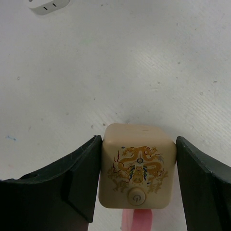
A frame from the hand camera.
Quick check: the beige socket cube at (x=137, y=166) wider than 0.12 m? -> Nope.
